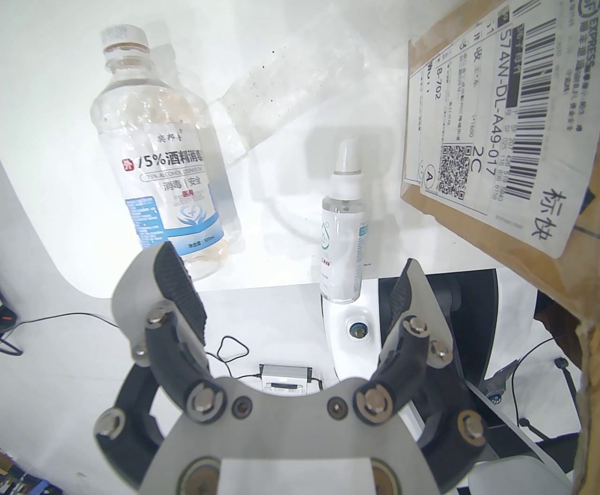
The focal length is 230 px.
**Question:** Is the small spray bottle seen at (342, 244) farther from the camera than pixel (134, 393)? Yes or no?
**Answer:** Yes

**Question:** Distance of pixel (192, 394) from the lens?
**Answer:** About 6.0 centimetres

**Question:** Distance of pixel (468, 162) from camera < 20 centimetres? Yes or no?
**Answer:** Yes

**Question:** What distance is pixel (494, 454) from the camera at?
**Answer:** About 49.6 centimetres

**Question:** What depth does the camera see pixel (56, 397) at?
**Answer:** About 150.7 centimetres

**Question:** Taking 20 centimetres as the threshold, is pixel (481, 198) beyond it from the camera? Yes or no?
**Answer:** No

